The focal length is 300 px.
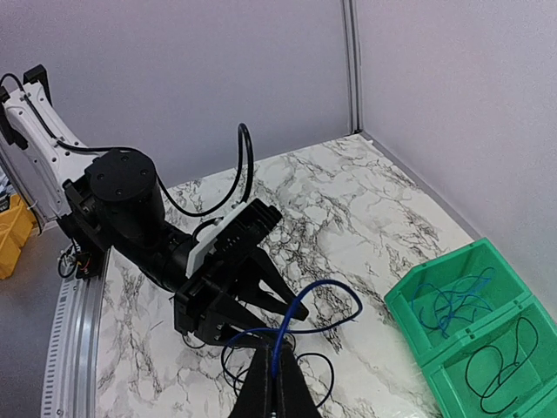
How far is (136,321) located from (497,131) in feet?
2.25

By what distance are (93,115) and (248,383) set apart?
0.79m

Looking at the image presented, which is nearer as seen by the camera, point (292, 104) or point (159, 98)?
point (159, 98)

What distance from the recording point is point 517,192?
0.37m

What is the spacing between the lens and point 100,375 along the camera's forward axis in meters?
0.38

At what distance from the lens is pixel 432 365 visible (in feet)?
0.95

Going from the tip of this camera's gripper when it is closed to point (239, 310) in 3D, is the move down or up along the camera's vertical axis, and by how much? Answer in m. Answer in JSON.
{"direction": "down", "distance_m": 0.033}

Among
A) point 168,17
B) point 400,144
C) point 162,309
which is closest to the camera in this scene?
point 162,309

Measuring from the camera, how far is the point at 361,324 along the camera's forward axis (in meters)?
0.40

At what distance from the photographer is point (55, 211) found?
0.50 m

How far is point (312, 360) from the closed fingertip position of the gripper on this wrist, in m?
0.33

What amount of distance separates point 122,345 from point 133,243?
0.927ft

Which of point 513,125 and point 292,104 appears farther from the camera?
point 292,104

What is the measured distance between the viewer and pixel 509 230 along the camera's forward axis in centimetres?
40.6

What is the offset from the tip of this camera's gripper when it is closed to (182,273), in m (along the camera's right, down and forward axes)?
(-0.081, 0.007, 0.163)

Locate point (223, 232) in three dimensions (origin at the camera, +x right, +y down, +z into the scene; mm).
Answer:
(-34, 18, 211)

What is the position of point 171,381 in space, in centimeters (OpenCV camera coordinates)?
(-14.4, 25.4, 37.0)

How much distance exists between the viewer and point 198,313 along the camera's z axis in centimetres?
23.8

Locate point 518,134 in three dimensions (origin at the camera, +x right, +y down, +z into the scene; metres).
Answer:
(0.376, -0.110, 0.340)

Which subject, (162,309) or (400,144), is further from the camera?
(400,144)

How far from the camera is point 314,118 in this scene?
2.776 feet

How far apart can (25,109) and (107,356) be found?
0.40 m

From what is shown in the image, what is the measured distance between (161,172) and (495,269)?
812 mm

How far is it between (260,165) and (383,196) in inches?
12.84

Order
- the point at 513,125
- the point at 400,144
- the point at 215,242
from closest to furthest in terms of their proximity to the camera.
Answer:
the point at 215,242 < the point at 513,125 < the point at 400,144

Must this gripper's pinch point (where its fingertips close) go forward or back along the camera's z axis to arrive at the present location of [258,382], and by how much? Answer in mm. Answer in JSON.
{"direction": "back", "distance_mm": 23}

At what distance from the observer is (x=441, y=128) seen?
523 millimetres
